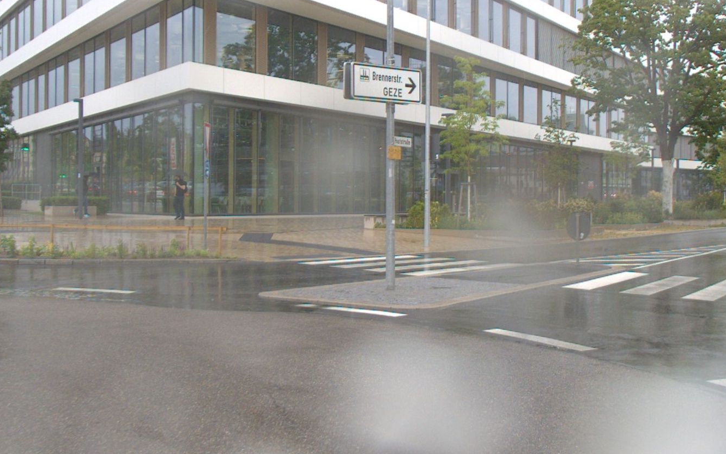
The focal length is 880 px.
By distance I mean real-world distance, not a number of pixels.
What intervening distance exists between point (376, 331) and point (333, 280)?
4.30m

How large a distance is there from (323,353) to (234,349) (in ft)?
2.83

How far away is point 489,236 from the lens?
96.1 ft

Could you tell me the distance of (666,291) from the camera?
15458 millimetres

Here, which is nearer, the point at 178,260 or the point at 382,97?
the point at 382,97

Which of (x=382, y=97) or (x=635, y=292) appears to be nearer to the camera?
(x=382, y=97)

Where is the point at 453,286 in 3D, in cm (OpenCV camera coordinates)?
(153, 95, 1495)

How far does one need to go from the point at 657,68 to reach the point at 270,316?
131 feet

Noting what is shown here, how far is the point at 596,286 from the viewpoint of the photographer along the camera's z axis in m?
15.7

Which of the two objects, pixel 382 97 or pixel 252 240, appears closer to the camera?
pixel 382 97

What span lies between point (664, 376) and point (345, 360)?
9.19ft

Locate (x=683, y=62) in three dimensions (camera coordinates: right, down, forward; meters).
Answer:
(16.79, -8.22, 46.36)

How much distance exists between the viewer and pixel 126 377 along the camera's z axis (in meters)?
7.14

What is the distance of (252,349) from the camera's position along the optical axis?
8.61 meters

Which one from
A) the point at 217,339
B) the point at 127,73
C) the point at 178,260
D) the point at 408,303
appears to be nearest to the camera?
the point at 217,339

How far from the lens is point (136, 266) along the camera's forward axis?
60.1 ft

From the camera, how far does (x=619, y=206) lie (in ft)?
156

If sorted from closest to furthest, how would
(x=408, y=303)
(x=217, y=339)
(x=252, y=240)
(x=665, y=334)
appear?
(x=217, y=339), (x=665, y=334), (x=408, y=303), (x=252, y=240)

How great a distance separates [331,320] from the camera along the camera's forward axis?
10.8 metres

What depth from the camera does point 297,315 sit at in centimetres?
1113

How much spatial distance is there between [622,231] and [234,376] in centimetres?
3203

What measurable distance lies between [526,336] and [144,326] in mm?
4299

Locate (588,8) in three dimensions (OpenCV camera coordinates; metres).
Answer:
(12.95, -11.91, 50.38)
